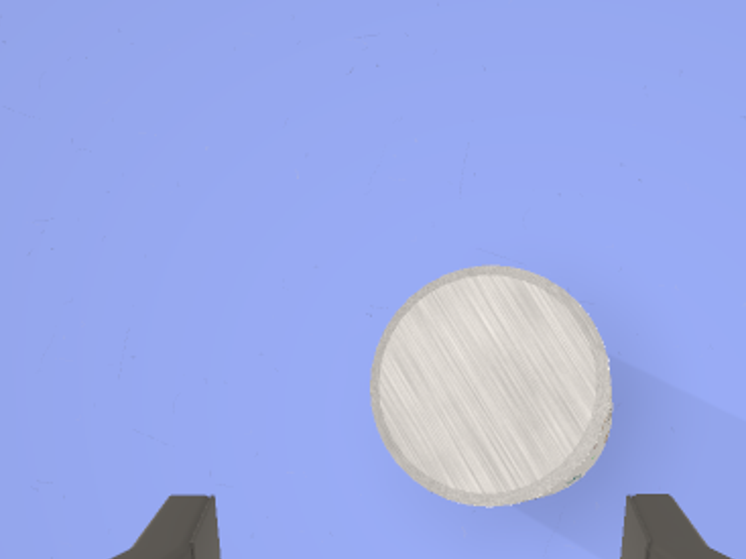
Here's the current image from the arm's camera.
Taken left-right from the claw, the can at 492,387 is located two centimetres right.
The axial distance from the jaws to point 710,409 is eighteen centimetres.
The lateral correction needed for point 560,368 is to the right.
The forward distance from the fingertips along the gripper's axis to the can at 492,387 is ten centimetres.
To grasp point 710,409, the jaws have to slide right.
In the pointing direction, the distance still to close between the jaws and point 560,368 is ten centimetres.
